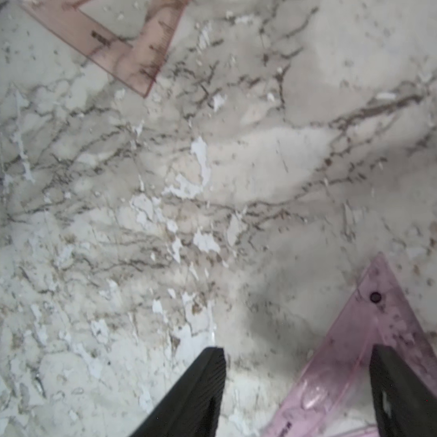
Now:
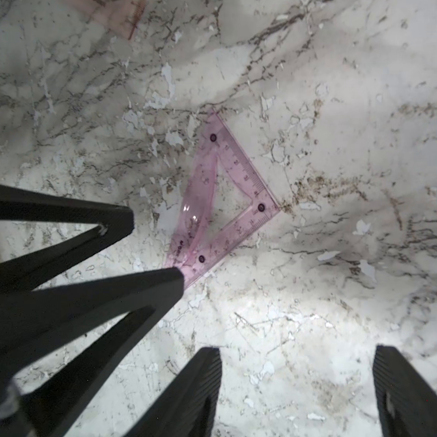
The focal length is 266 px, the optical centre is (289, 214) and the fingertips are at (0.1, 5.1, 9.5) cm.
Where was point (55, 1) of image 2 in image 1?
[36, 31]
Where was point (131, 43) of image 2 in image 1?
[147, 102]
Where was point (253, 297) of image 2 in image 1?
out of view
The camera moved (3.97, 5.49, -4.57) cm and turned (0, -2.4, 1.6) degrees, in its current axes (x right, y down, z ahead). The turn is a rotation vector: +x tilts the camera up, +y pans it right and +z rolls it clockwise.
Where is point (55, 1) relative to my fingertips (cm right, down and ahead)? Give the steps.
In image 1: (36, 31)
Lens distortion: small, but non-square pixels can throw off triangulation
Depth ~ 18.0 cm
Right of the camera ~ -16.0 cm
Down from the camera ~ -13.5 cm
From the fingertips = (right, down, depth) - fingertips = (-16.0, -13.5, 18.0) - (0.1, 5.1, 9.5) = (-16.1, -18.6, 8.5) cm
Between the fingers? no
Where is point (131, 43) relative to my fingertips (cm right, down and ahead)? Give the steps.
In image 1: (147, 102)
Lens distortion: small, but non-square pixels can throw off triangulation
Depth ~ 16.4 cm
Right of the camera ~ -9.8 cm
Down from the camera ~ -9.8 cm
From the fingertips = (right, down, depth) - fingertips = (-9.8, -9.8, 16.4) - (0.1, 5.1, 9.5) = (-9.9, -14.9, 6.9) cm
Between the fingers? no
